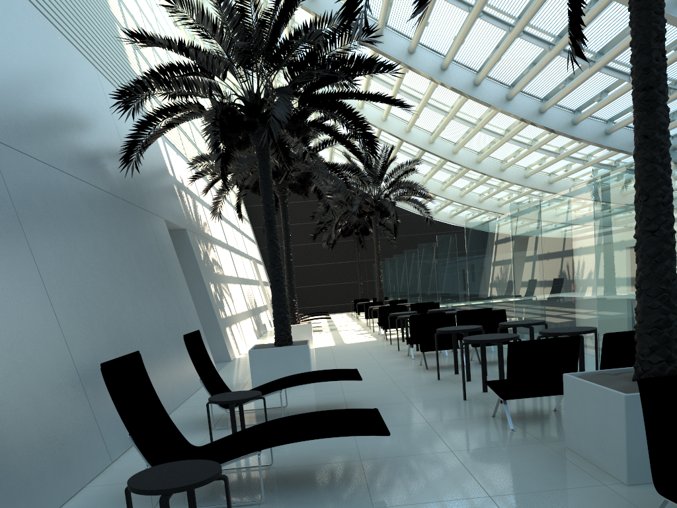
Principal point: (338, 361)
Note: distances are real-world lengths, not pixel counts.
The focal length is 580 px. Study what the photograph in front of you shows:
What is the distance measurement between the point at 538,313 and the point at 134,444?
7.35m

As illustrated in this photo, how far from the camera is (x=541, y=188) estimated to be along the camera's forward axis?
71.1 feet

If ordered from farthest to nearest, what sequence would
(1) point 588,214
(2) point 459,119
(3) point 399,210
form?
(3) point 399,210 > (2) point 459,119 > (1) point 588,214

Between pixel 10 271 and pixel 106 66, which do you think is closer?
pixel 10 271

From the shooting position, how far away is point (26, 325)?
496 centimetres

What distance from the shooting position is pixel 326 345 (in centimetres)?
1572

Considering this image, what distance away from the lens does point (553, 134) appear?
16.8m

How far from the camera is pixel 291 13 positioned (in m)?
9.62

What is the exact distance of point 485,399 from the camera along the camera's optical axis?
7192 millimetres

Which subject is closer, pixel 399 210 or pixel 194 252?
pixel 194 252

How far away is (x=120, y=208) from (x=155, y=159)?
437 cm

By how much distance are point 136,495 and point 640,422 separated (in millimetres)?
3874

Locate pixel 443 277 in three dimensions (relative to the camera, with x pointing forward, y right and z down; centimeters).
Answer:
(1510, 275, -220)

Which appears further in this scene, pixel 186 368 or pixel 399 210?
pixel 399 210

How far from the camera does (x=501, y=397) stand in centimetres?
589

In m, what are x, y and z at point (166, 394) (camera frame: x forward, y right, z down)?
(8.14, -2.43, 0.47)

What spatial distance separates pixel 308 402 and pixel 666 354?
4695 millimetres

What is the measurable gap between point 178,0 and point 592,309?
697 centimetres

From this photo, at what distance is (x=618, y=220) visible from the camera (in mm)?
6603

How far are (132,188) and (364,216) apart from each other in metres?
14.6

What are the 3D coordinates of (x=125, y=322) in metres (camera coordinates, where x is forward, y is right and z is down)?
(7.44, -2.74, -0.50)

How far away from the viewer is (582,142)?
15.8 metres

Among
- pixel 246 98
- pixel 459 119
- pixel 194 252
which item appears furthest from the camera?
pixel 459 119
